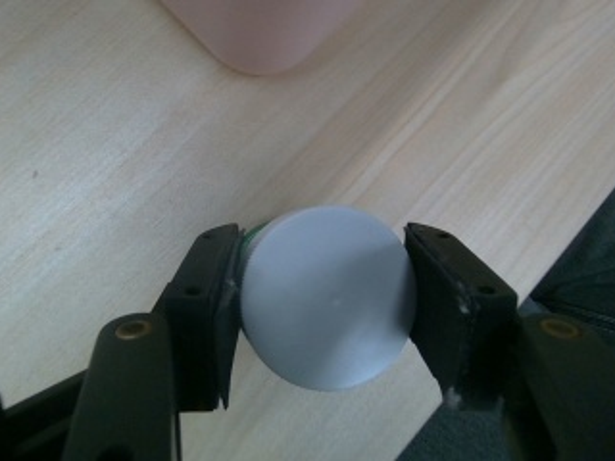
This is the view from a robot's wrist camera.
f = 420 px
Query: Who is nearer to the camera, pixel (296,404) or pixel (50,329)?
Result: pixel (50,329)
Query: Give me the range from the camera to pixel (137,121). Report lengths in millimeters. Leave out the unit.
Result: 135
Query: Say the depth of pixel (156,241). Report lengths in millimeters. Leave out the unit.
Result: 137
